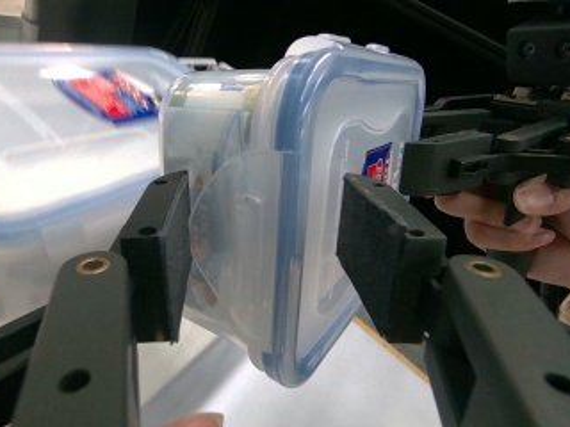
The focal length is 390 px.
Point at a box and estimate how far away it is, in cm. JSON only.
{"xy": [269, 130], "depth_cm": 10.0}
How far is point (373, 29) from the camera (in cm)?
110.3
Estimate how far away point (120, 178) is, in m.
0.15
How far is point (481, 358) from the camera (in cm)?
5.6
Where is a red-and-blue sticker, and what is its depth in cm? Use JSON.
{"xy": [105, 93], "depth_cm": 19.2}
